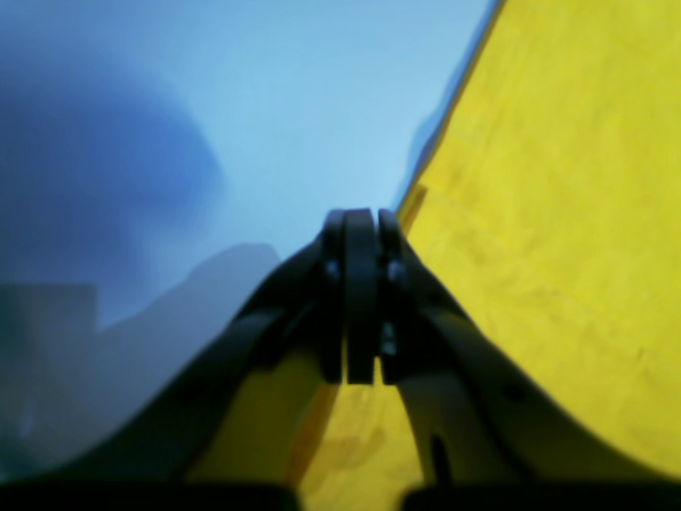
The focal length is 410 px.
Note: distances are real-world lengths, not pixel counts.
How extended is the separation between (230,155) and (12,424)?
13.7 centimetres

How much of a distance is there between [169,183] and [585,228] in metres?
0.183

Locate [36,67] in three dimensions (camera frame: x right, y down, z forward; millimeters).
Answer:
(-121, -75, 166)

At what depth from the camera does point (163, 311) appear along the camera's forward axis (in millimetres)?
168

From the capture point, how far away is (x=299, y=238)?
6.75 inches

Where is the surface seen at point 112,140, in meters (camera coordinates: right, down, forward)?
(-0.092, -0.046, 0.168)

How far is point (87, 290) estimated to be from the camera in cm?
16.6

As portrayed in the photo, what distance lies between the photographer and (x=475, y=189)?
17.7 centimetres

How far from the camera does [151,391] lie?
16.7 cm

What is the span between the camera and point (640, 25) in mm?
187

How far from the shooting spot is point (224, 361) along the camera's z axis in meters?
0.069

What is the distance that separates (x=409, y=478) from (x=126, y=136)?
0.184 meters

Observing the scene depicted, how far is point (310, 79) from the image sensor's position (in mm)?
173

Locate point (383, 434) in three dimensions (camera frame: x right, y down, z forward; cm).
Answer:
(1.8, 7.6, 17.1)

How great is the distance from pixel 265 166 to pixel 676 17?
0.686ft

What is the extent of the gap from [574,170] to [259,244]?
145mm

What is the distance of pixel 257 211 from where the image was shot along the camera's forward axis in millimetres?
171

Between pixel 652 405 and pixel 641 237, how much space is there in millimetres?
80
